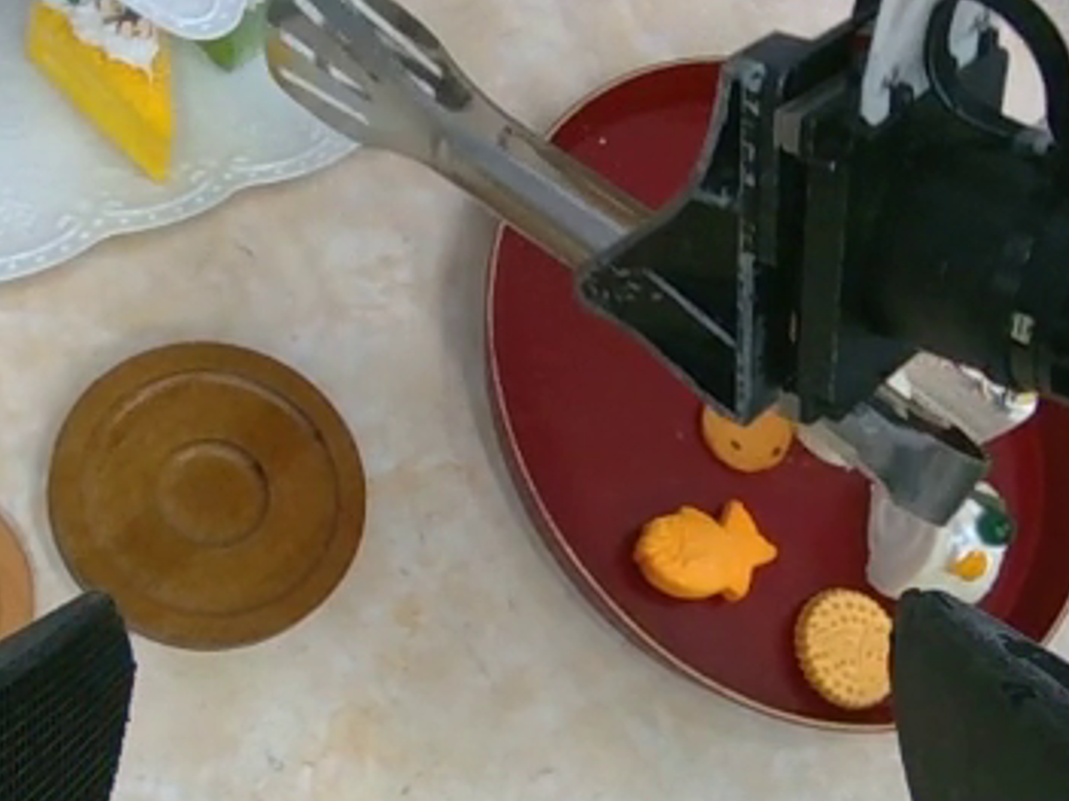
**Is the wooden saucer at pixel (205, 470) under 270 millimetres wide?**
yes

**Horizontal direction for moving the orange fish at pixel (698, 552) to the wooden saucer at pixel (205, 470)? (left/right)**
left

